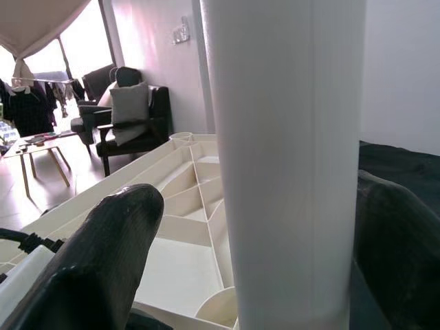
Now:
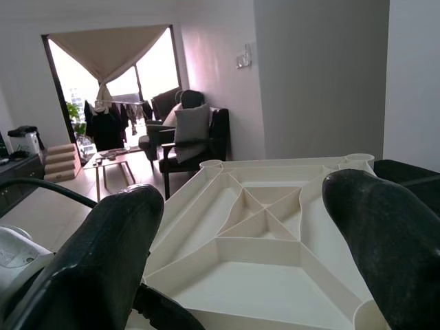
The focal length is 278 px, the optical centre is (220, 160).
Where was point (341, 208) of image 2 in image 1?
on the gripper
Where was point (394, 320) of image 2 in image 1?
on the gripper
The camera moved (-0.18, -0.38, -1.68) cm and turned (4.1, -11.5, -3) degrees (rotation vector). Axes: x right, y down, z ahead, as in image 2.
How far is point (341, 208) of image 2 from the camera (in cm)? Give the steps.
Same point in image 1: it moves with the camera, so can't triangulate
Depth by eye ≈ 9.0 cm
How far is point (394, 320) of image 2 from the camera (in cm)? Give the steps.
Same point in image 1: it moves with the camera, so can't triangulate
Depth by eye ≈ 7.0 cm
